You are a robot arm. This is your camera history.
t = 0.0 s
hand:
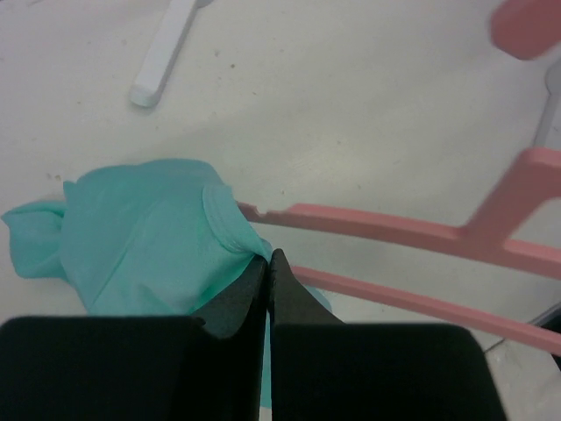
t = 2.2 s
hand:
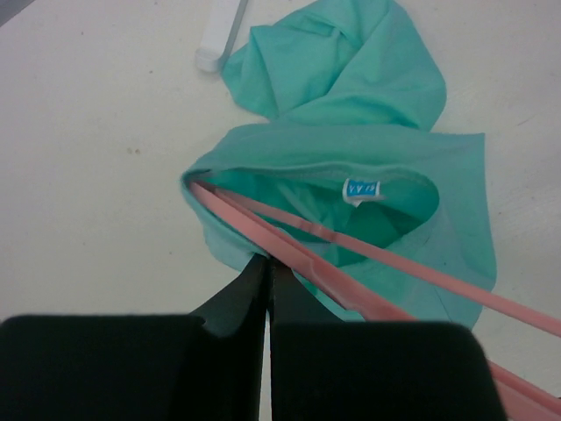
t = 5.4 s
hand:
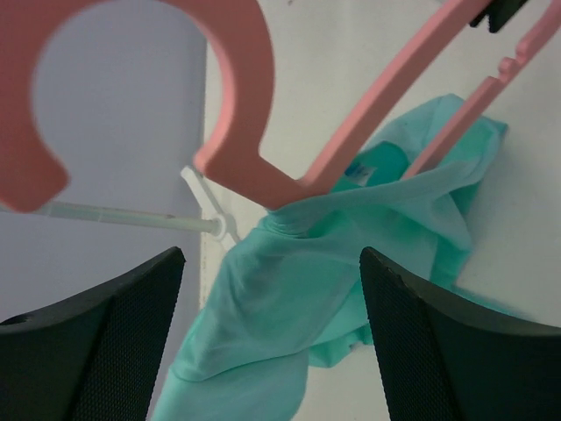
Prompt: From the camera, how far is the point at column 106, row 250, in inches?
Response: ~25.6 in.

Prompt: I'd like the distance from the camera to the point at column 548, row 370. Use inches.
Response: ~2.0 in.

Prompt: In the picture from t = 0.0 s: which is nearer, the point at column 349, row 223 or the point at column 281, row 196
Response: The point at column 349, row 223.

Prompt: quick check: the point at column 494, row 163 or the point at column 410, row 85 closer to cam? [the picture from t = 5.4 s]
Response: The point at column 410, row 85.

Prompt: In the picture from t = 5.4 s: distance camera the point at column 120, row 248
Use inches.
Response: ~26.4 in.

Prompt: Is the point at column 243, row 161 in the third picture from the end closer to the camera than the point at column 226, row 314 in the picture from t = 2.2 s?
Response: No.

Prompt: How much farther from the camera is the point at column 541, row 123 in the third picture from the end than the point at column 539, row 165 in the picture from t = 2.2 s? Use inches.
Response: 5.6 in.

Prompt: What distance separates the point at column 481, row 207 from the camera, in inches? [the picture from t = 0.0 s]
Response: ~5.3 in.

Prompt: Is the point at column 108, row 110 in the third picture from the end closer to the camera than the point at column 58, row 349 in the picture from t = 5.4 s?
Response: No.

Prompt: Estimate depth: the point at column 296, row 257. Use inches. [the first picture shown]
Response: ~17.2 in.

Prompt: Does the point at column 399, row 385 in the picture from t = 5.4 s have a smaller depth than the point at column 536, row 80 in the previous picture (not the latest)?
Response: Yes.

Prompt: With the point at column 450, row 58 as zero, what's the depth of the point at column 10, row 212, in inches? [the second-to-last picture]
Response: ~4.5 in.

